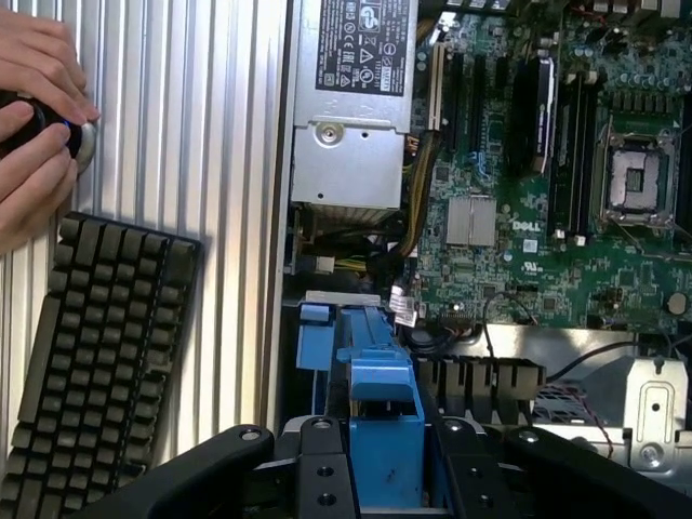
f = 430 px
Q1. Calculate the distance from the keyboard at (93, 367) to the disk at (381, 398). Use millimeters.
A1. 356

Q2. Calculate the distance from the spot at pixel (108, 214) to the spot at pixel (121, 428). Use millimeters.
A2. 199

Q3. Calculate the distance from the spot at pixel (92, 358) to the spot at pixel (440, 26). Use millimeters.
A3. 435

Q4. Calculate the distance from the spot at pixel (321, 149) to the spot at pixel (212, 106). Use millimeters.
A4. 220

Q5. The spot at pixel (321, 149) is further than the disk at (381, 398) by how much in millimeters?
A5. 123

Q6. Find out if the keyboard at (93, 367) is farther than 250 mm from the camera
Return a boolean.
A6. true

